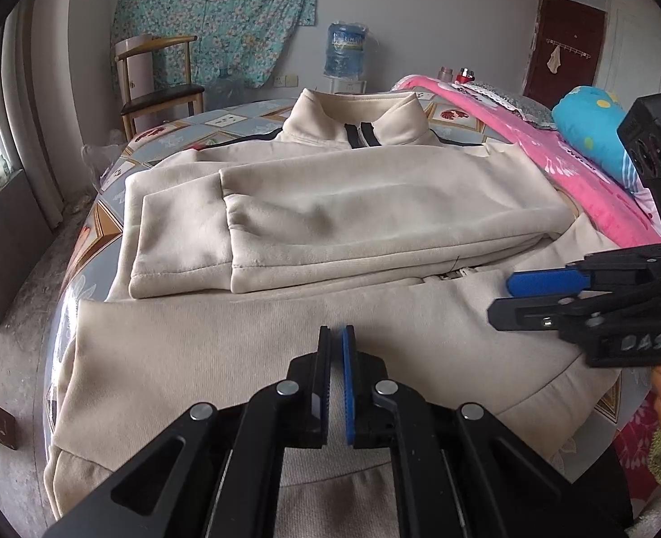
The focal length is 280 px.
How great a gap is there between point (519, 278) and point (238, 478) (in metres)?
0.186

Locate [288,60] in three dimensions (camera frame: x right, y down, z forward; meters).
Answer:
(-0.292, -1.398, 1.462)

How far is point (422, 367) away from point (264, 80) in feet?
6.268

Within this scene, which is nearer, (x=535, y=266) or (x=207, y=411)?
(x=207, y=411)

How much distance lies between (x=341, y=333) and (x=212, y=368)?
0.061 meters

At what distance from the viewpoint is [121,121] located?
1139mm

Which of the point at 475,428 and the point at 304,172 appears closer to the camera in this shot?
the point at 475,428

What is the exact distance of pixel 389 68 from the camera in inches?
65.65

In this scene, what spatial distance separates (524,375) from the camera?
0.113 metres

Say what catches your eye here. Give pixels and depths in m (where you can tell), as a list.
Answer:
- cream zip-up jacket (334,204): 0.200 m
- blue cushion (590,123)
- pink blanket (582,169)
- wooden chair (158,84): 1.212 m
- patterned cloth (109,214): 0.205 m
- water bottle (346,49)

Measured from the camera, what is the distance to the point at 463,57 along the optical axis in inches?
66.58

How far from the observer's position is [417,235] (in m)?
0.166

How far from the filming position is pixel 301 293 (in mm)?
142

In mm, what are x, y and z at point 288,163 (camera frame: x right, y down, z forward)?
(-37, -93, 231)

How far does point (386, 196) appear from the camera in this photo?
217 millimetres

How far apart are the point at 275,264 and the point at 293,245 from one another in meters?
0.017

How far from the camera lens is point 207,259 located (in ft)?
0.471

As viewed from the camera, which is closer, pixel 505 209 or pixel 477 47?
pixel 505 209
